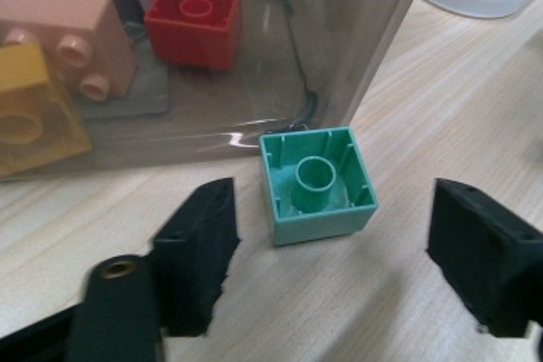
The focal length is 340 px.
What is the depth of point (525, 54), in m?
0.19
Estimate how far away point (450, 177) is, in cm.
14.0
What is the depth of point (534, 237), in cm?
6.2
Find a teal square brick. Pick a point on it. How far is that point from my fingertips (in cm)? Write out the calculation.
Where the fingertips would meet: at (334, 208), depth ≈ 11.4 cm
Teal square brick: at (321, 198), depth ≈ 10.6 cm
Ahead = object depth - fingertip depth = 10.6 - 11.4 = -0.8 cm
Right of the fingertips ≈ -0.5 cm
Down from the fingertips ≈ -0.3 cm
Distance = √(ahead² + right² + down²) = √((-0.8)² + (-0.5)² + (-0.3)²) = 1.0 cm
